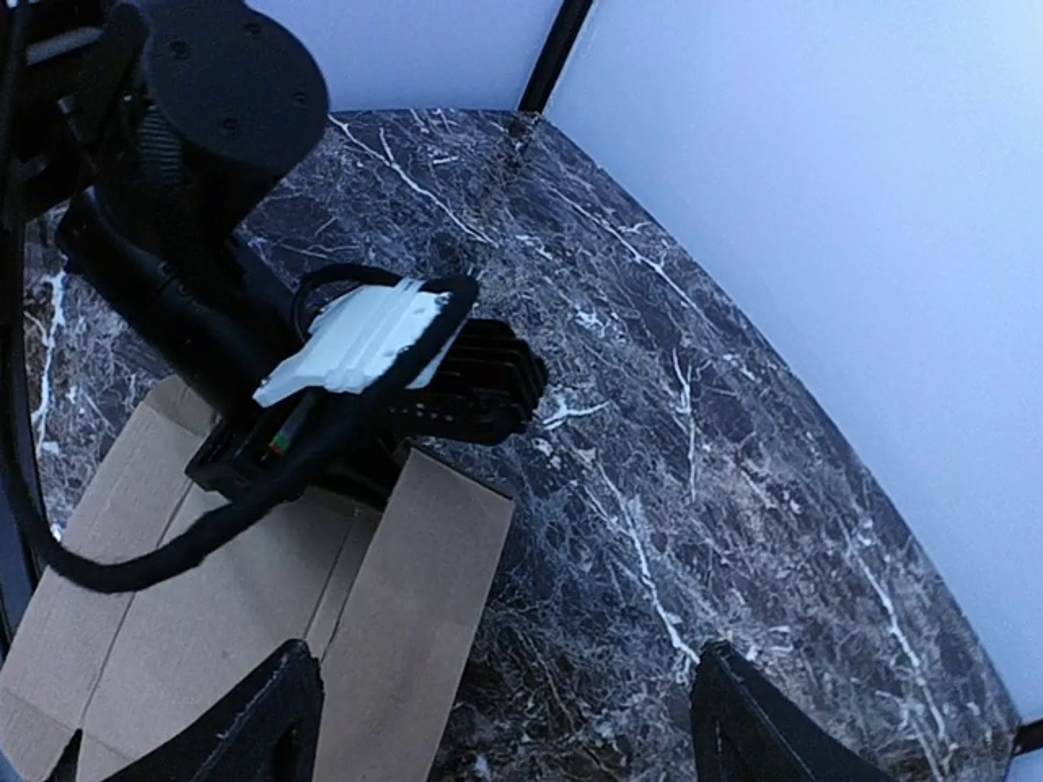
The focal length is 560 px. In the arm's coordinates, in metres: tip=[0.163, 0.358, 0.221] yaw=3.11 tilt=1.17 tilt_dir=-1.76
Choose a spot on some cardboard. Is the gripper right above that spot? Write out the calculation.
Cardboard: at (385, 593)
Where the gripper would land: (409, 721)
Offset right in the image ≈ -0.012 m
Offset up in the image ≈ 0.044 m
Image right, in the arm's axes = (cos(yaw), sin(yaw)) = (cos(3.11), sin(3.11)) = (-1.000, 0.032)
Image up, in the arm's axes = (-sin(yaw), cos(yaw)) = (-0.032, -1.000)
Move = offset right × image right + offset up × image up = -0.012 × (-1.000, 0.032) + 0.044 × (-0.032, -1.000) = (0.011, -0.044) m
Target = tip + move = (0.163, 0.358) + (0.011, -0.044) = (0.174, 0.314) m
Distance to move = √(0.011² + (-0.044)²) = 0.045 m
Lined up (within 0.02 m)? 0.045 ≥ 0.02, so no
